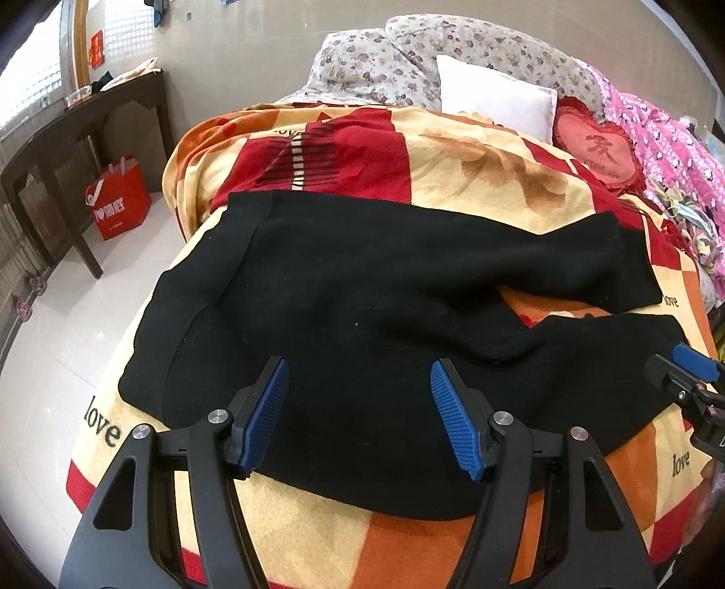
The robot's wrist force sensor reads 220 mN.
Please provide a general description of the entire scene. A black garment is spread out on a bed covered with a multicoloured patterned blanket. Floral-patterned fabric, a white pillow and a pile of bright cloth lie towards the far side of the bed. A dark table and a bag stand on the pale floor to the left.
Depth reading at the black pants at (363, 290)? 7.1 in.
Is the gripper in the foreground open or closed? It is open.
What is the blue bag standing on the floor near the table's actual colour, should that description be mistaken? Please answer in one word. Red
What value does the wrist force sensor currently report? 220 mN
